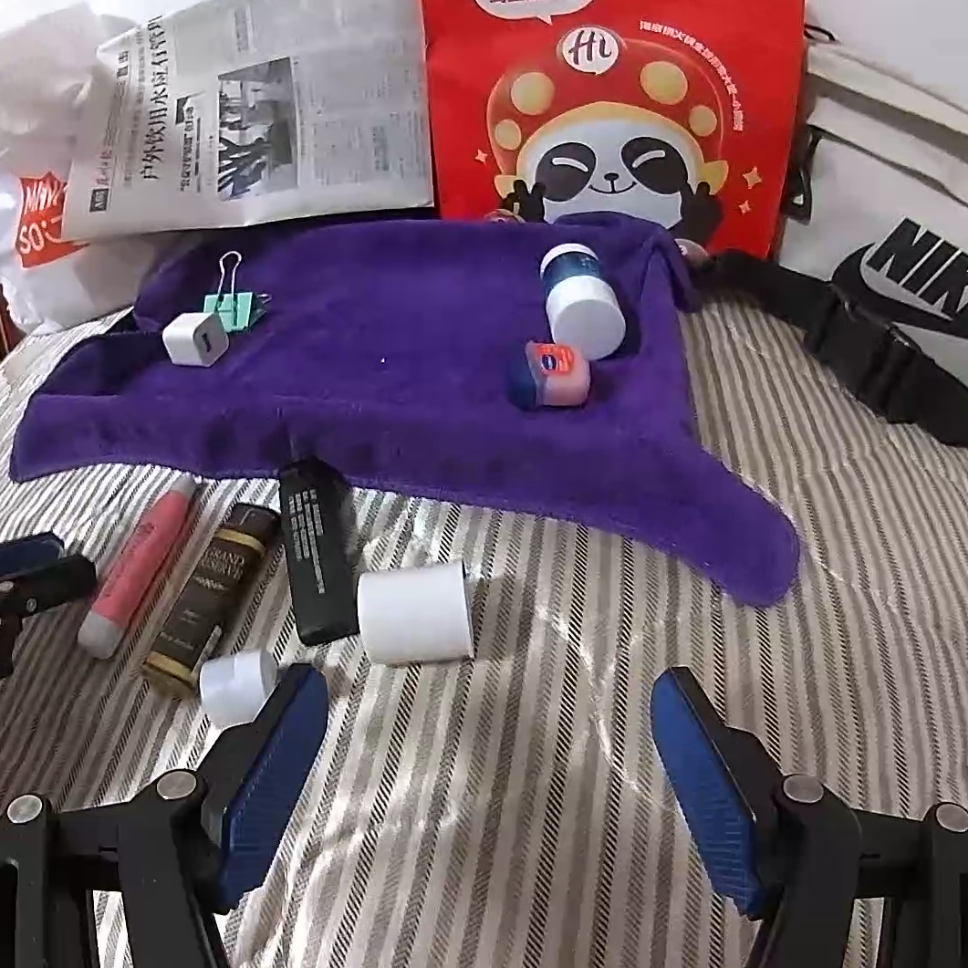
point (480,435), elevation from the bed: 3.5 cm
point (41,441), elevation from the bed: 2.0 cm
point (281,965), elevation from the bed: 0.0 cm
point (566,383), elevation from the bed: 2.0 cm
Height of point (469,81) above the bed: 13.4 cm
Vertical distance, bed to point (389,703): 0.0 cm
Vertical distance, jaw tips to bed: 3.4 cm
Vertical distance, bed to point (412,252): 2.3 cm
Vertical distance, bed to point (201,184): 9.4 cm
